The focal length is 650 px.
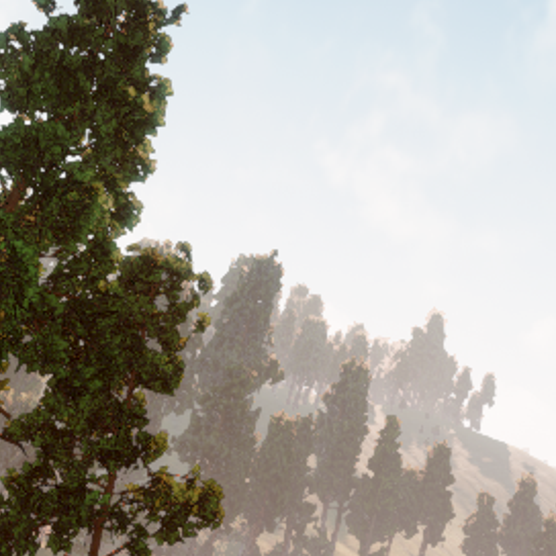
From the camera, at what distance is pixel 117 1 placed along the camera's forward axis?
1246 inches

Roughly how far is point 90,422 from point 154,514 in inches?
199

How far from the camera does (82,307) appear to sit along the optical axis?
2913cm

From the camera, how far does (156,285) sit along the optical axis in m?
34.3

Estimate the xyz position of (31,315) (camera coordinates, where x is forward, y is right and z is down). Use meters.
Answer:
(27.80, -10.35, 1.46)

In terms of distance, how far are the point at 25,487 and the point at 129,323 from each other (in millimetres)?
8562

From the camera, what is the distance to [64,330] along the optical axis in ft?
102

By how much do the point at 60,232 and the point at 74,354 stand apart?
6.89 m

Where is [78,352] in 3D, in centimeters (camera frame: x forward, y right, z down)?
(3348, -1005, 361)

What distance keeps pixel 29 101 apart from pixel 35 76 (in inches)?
42.9

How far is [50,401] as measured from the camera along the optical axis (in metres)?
27.9

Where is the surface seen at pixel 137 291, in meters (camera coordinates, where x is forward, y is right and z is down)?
(33.47, -7.12, 0.53)

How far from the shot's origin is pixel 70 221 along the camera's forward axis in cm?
2743

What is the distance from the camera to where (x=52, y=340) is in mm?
27052

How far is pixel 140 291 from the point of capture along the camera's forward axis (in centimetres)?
3564

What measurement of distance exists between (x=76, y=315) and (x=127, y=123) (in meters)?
9.40

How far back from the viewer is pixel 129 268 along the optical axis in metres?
34.7
